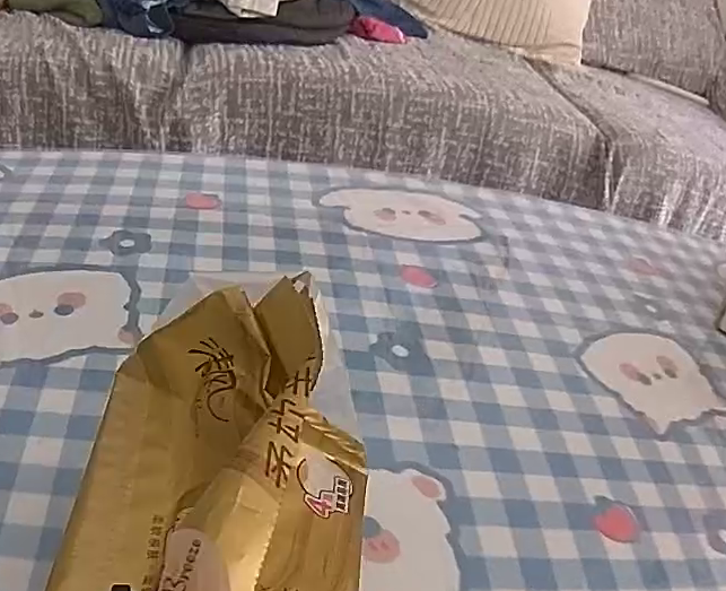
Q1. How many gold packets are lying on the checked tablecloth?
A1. Just one

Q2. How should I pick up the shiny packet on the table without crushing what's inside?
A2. Grip it gently by the sides

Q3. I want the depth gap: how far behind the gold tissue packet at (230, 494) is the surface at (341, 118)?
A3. Relative to the gold tissue packet at (230, 494), the surface at (341, 118) is further back by 88.3 centimetres.

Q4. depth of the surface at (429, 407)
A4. The z-distance from the camera to the surface at (429, 407) is 31.6 centimetres.

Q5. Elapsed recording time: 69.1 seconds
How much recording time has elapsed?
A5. The elapsed recording time is 69.1 seconds.

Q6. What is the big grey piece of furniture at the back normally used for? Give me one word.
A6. Sitting

